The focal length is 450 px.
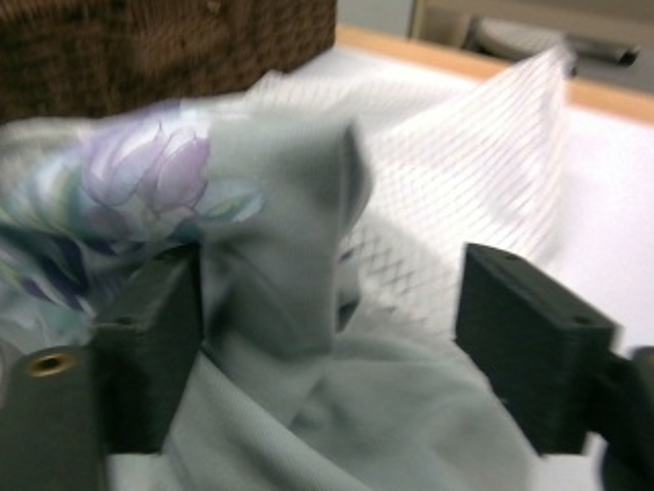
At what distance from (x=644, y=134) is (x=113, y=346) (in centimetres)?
42.3

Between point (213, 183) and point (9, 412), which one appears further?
point (213, 183)

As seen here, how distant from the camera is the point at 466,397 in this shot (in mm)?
183

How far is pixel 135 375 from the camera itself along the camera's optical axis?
2.64 inches

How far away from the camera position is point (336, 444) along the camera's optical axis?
0.168m

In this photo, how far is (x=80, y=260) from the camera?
0.110m

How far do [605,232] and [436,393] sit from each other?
173mm

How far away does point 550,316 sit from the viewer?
0.250 ft

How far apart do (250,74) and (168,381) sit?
317 millimetres

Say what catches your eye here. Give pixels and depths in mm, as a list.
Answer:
- basket (66, 52): 218 mm
- cloth (281, 254): 109 mm

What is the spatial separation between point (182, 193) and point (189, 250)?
1.3 cm

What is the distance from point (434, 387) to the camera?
0.605ft

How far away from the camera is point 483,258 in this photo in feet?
0.315

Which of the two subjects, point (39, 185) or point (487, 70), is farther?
point (487, 70)

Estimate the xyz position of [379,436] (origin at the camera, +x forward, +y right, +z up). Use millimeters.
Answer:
(172, 20, -73)

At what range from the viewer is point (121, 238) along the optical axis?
99 mm

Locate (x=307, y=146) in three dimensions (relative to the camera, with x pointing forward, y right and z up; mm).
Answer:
(94, -4, 21)
